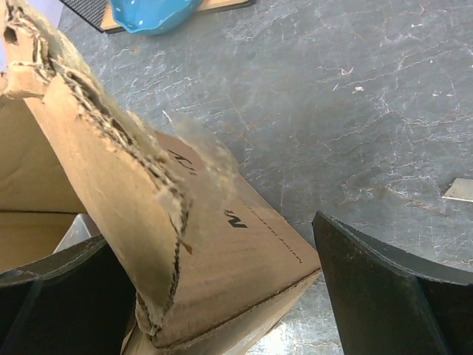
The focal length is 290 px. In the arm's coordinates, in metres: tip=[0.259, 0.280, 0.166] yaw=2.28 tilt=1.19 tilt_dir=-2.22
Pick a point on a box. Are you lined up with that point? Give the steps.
Box: at (151, 190)
Where the gripper would land if it went straight down: (231, 218)
Gap right in the image ≈ 0.024 m, ignoring height (the point only appears left of the landing spot because of the viewpoint)
Gap up in the image ≈ -0.005 m, ignoring height (the point only appears above the landing spot because of the viewpoint)
Image right, in the arm's axes = (cos(yaw), sin(yaw)) = (cos(2.28), sin(2.28)) = (-0.651, 0.759)
Image up, in the arm's axes = (-sin(yaw), cos(yaw)) = (-0.759, -0.651)
Move = gap right * image right + gap up * image up = 0.024 * (-0.651, 0.759) + (-0.005) * (-0.759, -0.651) = (-0.012, 0.021) m
Target = tip + move = (0.259, 0.280) + (-0.012, 0.021) = (0.247, 0.301) m
Length of the move = sqrt((-0.012)^2 + 0.021^2) = 0.024 m
Lined up (within 0.02 m)? 0.024 >= 0.02, so no
